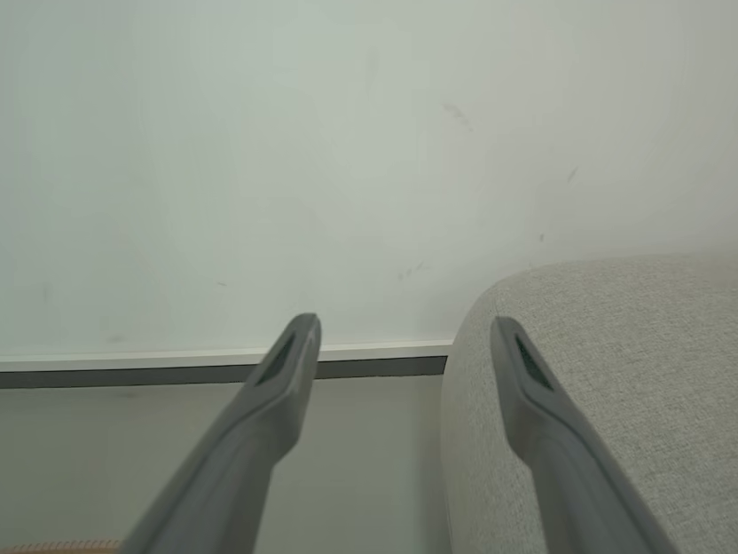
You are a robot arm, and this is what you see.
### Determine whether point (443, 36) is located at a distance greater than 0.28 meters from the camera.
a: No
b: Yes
b

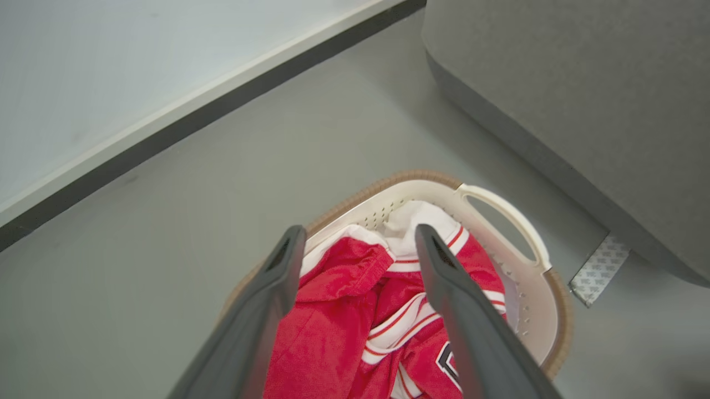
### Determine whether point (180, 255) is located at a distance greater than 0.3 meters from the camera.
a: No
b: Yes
b

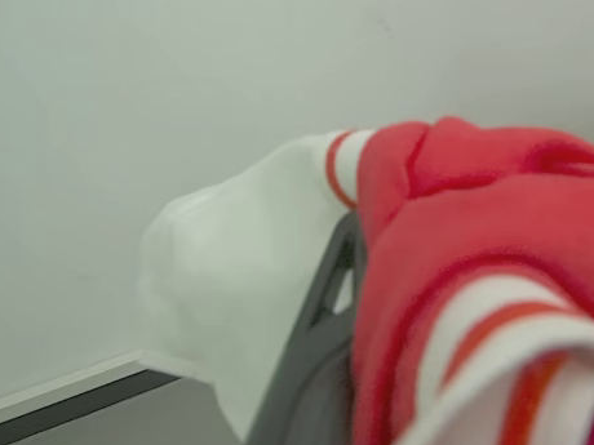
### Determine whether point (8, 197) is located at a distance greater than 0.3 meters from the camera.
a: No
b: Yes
b

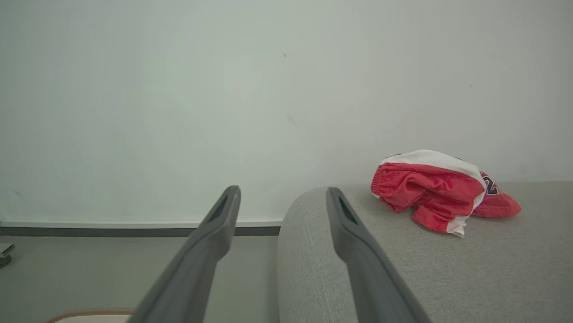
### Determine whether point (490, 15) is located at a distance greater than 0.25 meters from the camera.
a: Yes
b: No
a

